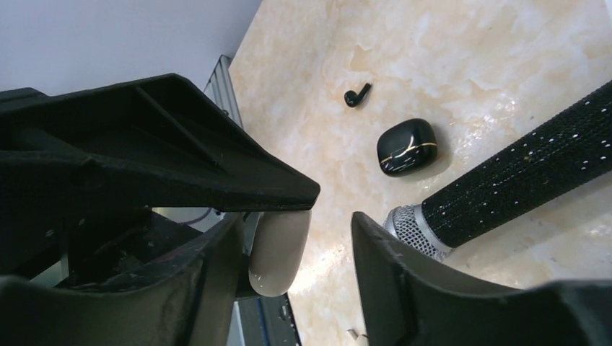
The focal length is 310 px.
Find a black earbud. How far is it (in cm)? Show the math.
Location: (353, 99)
Opposite edges: (345, 101), (367, 92)
Size in the image = sqrt((367 - 345)**2 + (101 - 92)**2) = 24 px
Physical size ~ 2.6 cm
Distance from the camera = focal length * physical size / size in the image = 310 * 2.6 / 24 = 33.6 cm
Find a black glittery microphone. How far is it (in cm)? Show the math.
Location: (559, 156)
Opposite edges: (497, 153), (530, 209)
Size in the image = sqrt((530 - 497)**2 + (209 - 153)**2) = 65 px
Physical size ~ 3.7 cm
Distance from the camera = focal length * physical size / size in the image = 310 * 3.7 / 65 = 17.6 cm
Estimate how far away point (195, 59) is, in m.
0.703
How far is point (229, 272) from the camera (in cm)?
11.7
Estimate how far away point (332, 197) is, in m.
0.353
